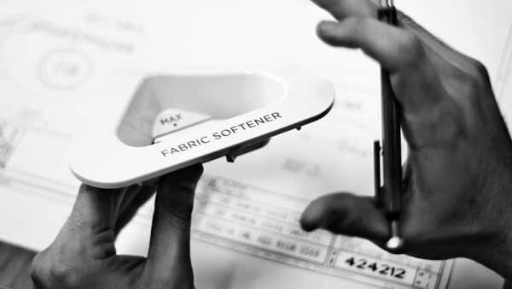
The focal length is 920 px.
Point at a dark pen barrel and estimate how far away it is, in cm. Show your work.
Position in the image: (390, 137)
Edge pixels: (386, 8), (393, 219)
Size in pixels = √((393 − 386)² + (219 − 8)²) = 211 px
True size ≈ 11.1 cm
Depth = focal length × true size ÷ size in pixels = 920 × 11.1 ÷ 211 = 48.4 cm
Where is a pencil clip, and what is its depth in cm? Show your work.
Position in the image: (377, 173)
Edge pixels: (376, 140), (378, 206)
Size in pixels = √((378 − 376)² + (206 − 140)²) = 66 px
True size ≈ 3.7 cm
Depth = focal length × true size ÷ size in pixels = 920 × 3.7 ÷ 66 = 51.6 cm
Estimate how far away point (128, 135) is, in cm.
52.9
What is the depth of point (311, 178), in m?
0.575
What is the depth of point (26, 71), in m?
0.633
